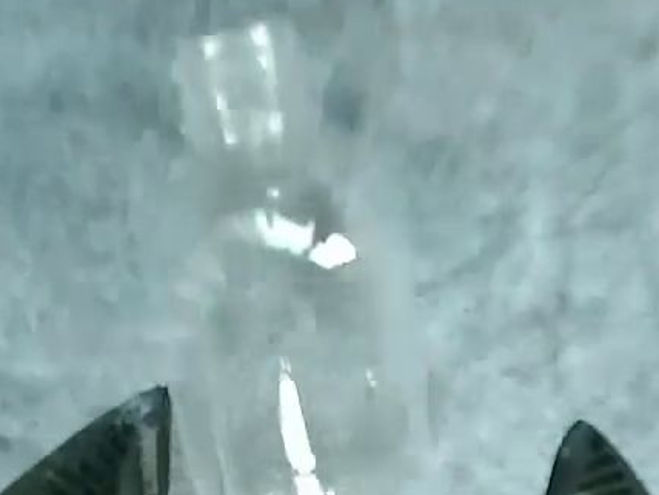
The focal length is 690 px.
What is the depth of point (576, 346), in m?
0.134
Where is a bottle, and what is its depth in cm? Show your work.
Pixel: (301, 383)
Edges: (179, 353), (407, 329)
Size in the image = sqrt((407 - 179)**2 + (353 - 329)**2) = 229 px
True size ~ 4.4 cm
Depth = focal length * true size / size in the image = 690 * 4.4 / 229 = 13.3 cm
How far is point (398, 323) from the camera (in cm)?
13.3
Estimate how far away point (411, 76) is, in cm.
11.7
